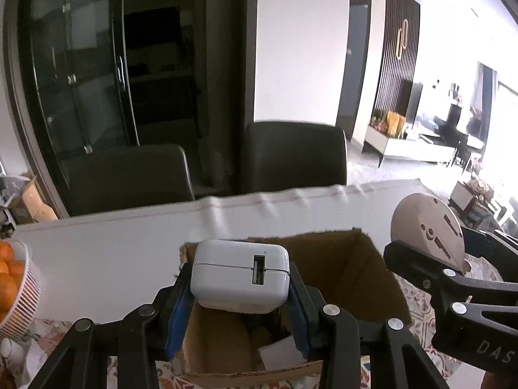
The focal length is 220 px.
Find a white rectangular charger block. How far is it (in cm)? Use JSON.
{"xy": [240, 280], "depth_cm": 9.1}
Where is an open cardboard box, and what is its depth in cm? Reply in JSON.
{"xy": [379, 274], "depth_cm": 22.9}
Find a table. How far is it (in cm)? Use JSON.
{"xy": [124, 255], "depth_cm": 41.1}
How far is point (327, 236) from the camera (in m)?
0.26
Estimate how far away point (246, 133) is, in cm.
68.8
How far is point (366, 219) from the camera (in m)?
0.50
